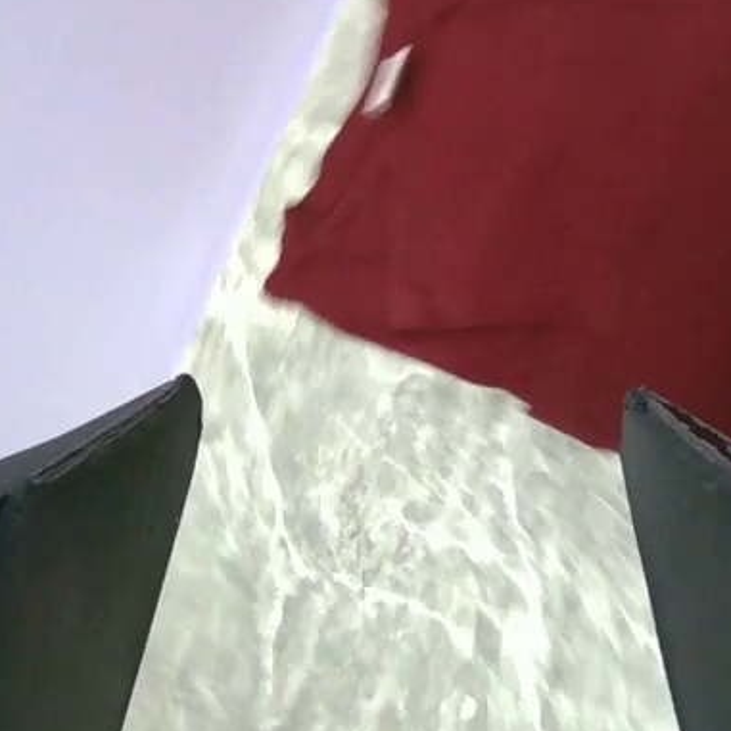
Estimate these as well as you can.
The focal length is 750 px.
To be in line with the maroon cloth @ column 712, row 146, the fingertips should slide 4.7 inches right.
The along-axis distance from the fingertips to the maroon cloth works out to 6.9 inches.
